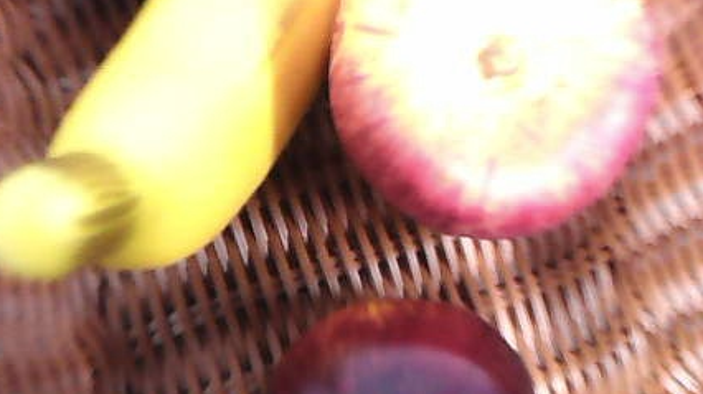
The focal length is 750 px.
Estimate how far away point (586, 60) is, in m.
0.138
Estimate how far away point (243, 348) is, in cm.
18.8
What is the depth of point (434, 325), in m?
0.141
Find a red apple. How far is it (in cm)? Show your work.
Location: (494, 61)
Opposite edges: (333, 106), (651, 27)
Size in pixels = sqrt((651 - 333)^2 + (106 - 27)^2) = 328 px
Actual size ≈ 6.2 cm
Distance = focal length * actual size / size in pixels = 750 * 6.2 / 328 = 14.2 cm
